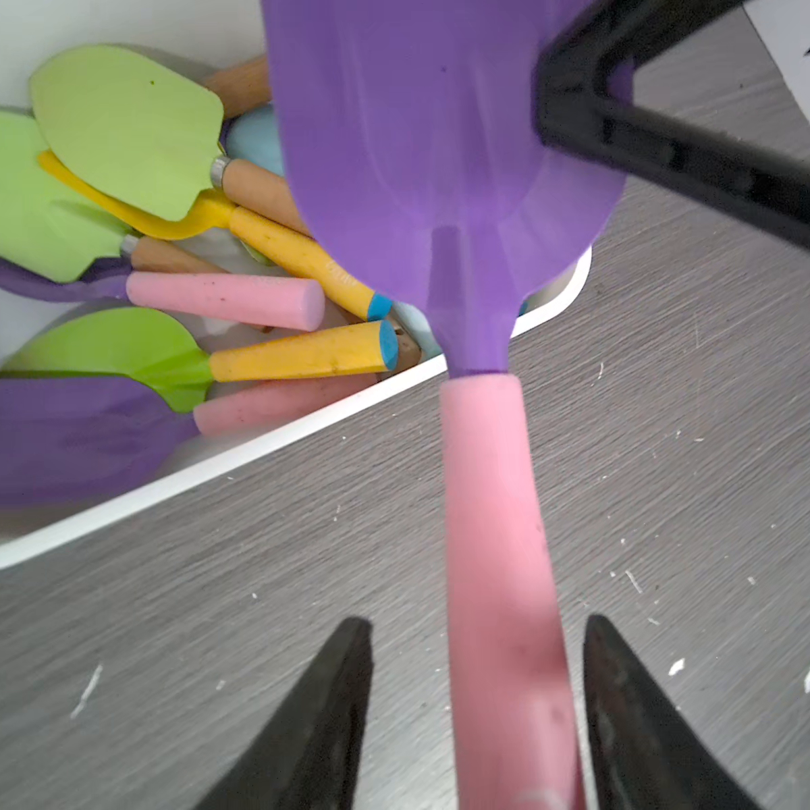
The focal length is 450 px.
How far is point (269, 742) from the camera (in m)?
0.063
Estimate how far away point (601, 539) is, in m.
0.307
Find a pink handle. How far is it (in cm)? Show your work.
Pixel: (249, 299)
Edges: (127, 282), (324, 307)
Apparent size = sqrt((324 - 127)**2 + (307 - 282)**2) = 199 px
True size ~ 10.2 cm
Distance = focal length * true size / apparent size = 450 * 10.2 / 199 = 23.1 cm
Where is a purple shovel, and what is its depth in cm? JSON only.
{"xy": [438, 200], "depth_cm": 10.6}
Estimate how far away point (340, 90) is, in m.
0.099
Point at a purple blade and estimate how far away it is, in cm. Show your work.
Pixel: (73, 437)
Edges: (54, 378), (69, 500)
Apparent size = sqrt((69 - 54)**2 + (500 - 378)**2) = 123 px
True size ~ 6.1 cm
Distance = focal length * true size / apparent size = 450 * 6.1 / 123 = 22.3 cm
